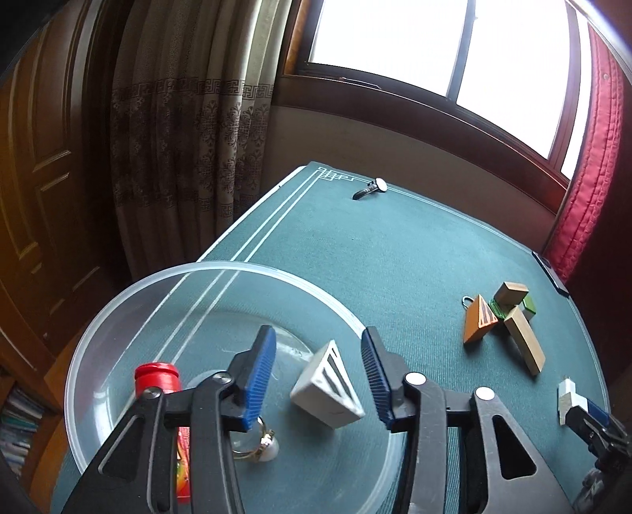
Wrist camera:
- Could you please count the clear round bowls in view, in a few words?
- One clear bowl.
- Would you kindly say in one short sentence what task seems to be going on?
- The robot seems to be moving small objects from the table into a clear bowl, or out of it.
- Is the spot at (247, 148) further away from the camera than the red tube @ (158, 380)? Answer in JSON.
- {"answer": true}
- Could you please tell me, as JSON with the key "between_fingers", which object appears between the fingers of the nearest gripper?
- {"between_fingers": "white block with dark stripes"}
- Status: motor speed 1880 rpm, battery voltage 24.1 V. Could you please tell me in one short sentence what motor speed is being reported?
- The reported motor speed is 1880 rpm.
